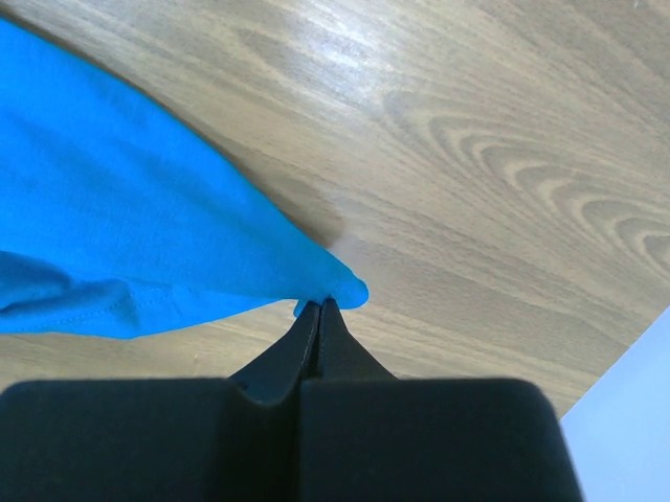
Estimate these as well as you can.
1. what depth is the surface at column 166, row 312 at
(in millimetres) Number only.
179
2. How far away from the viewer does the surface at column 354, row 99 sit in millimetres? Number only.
159
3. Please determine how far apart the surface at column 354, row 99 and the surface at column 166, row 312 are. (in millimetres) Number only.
119
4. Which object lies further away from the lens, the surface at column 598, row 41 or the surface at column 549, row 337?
surface at column 549, row 337
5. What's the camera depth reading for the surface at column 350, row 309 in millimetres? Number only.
207
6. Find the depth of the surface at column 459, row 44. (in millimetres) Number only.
156
